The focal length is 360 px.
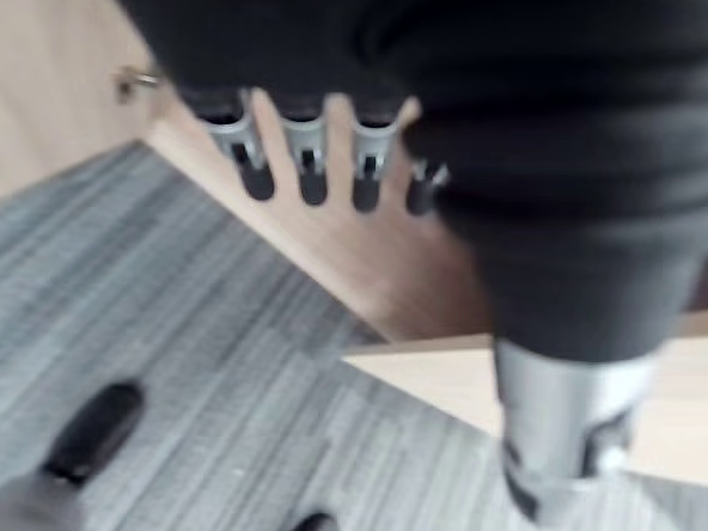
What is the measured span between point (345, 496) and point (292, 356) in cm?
23.9

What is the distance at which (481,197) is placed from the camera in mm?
62

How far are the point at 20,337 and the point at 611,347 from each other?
585 mm

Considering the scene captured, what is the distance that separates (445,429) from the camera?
0.697 metres

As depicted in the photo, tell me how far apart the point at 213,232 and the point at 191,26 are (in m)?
0.559

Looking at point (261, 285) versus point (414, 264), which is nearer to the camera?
point (261, 285)

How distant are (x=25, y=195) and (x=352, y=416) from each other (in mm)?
556

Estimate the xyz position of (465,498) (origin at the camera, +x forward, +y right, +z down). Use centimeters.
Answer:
(68.2, 21.6, 44.9)

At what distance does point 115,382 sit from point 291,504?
0.301 m

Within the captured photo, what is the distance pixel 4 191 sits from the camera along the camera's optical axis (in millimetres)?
402

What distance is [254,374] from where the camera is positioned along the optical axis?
552 mm

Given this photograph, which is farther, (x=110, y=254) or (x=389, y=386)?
(x=389, y=386)

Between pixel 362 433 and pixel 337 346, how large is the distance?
154 millimetres

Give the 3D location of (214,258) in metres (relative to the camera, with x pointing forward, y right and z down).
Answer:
(0.566, -0.215, -0.011)

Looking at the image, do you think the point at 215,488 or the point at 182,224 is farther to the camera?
the point at 182,224

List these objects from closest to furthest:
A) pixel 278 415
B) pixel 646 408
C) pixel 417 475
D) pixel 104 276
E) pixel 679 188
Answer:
pixel 679 188 → pixel 646 408 → pixel 104 276 → pixel 278 415 → pixel 417 475

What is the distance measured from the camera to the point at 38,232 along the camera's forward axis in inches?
18.50

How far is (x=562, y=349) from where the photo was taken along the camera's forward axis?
71 millimetres

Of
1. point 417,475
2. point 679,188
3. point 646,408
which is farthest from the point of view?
point 417,475

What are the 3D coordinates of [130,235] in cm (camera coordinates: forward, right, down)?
(51.9, -31.2, -4.3)

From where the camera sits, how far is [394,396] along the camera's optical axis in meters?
0.660

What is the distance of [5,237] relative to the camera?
0.454 meters

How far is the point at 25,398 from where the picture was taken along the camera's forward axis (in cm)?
42.7
